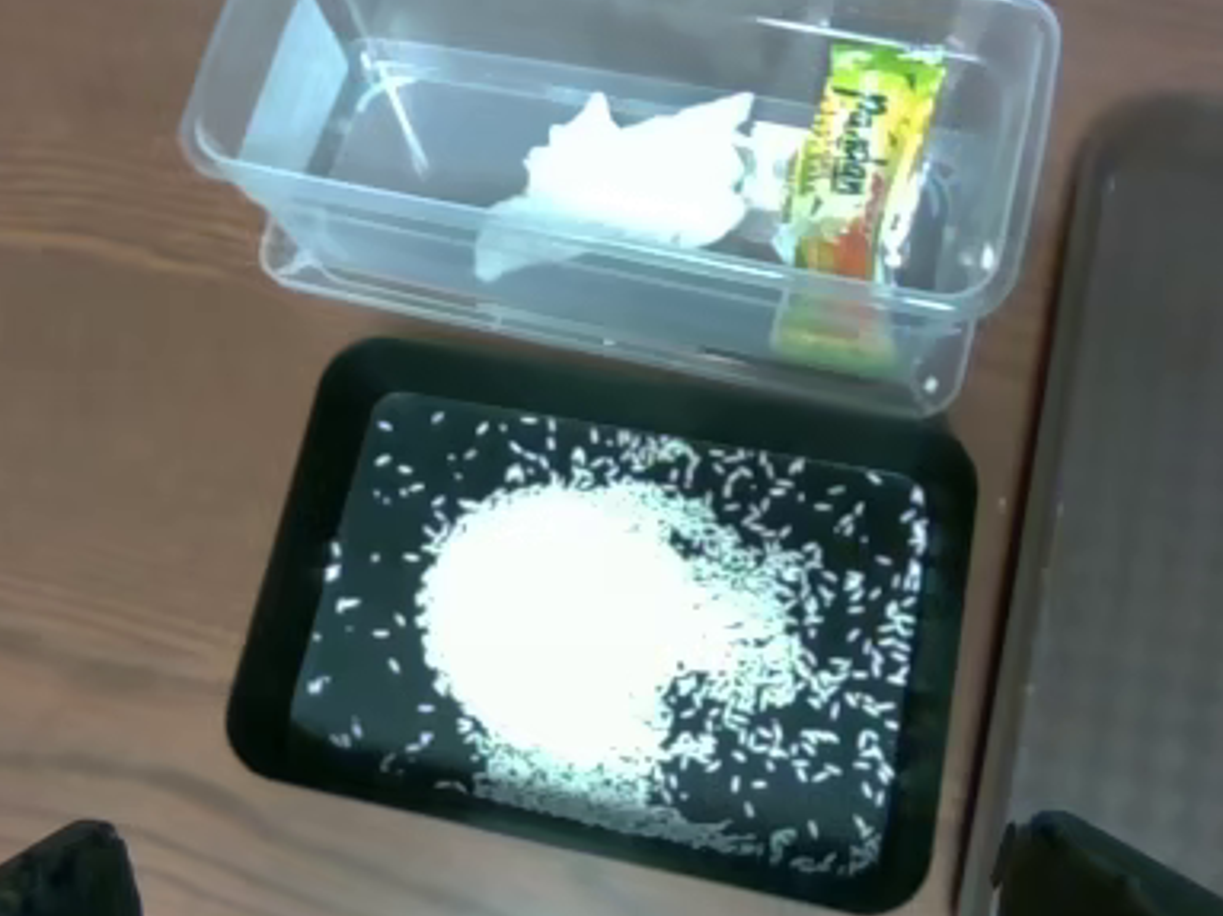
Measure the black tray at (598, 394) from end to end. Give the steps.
Actual size ≈ 28.0 cm
Endpoints: (278, 537), (952, 682)
Size in the image = sqrt((952 - 278)^2 + (682 - 537)^2) = 689 px
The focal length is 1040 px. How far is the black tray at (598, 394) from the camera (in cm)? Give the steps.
Depth = focal length * actual size / size in the image = 1040 * 28.0 / 689 = 42.3 cm
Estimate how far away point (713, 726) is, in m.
0.417
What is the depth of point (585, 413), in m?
0.454
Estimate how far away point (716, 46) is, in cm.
43.9
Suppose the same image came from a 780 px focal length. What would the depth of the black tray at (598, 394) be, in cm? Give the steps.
Depth = focal length * actual size / size in the image = 780 * 28.0 / 689 = 31.7 cm
